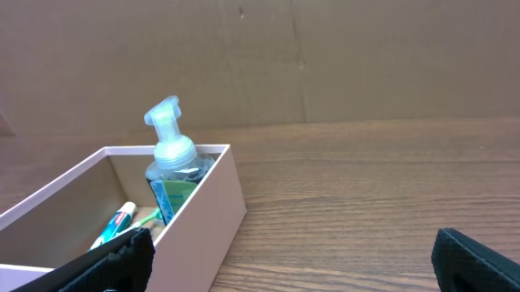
Right now, the box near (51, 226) is 358 mm from the gripper tips.
The forward offset of the bottle near (178, 167) from the gripper's fingertips along the gripper's pointing direction is 198 mm.
In the gripper's forward direction, the gap from the tips to the toothpaste tube measures 230 mm.
